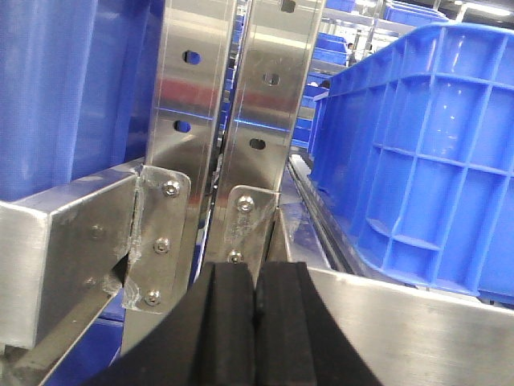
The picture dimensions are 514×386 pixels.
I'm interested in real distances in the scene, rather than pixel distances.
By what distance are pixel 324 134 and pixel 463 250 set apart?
0.337m

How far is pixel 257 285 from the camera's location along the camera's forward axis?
0.102 m

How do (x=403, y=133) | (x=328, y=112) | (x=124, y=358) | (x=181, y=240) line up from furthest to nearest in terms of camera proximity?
1. (x=328, y=112)
2. (x=181, y=240)
3. (x=403, y=133)
4. (x=124, y=358)

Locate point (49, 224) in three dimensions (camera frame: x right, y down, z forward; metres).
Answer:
(-0.090, 0.022, 0.180)

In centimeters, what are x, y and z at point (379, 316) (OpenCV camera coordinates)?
(6.1, 6.7, 19.3)

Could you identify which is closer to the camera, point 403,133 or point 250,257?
point 403,133

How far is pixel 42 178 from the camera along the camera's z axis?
22.7cm

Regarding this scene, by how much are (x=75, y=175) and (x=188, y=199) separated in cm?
8.7

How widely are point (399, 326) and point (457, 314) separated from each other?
1.08 inches

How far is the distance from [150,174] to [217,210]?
59mm

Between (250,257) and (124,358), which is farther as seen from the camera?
(250,257)

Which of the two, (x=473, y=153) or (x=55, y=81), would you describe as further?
(x=473, y=153)

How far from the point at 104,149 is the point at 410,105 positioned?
0.722 feet

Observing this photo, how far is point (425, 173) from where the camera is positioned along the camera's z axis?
10.12 inches

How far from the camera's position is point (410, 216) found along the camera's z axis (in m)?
0.264

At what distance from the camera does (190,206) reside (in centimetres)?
31.1

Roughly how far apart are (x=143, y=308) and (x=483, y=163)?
277 millimetres

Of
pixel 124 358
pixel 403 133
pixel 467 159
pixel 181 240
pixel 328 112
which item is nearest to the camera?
pixel 124 358

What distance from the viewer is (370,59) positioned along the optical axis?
14.89 inches

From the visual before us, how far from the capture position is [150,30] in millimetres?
325

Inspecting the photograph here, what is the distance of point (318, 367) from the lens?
73 millimetres

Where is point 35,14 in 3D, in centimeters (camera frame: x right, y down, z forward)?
(-10.3, -7.6, 19.4)

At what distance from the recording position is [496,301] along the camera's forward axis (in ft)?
0.895
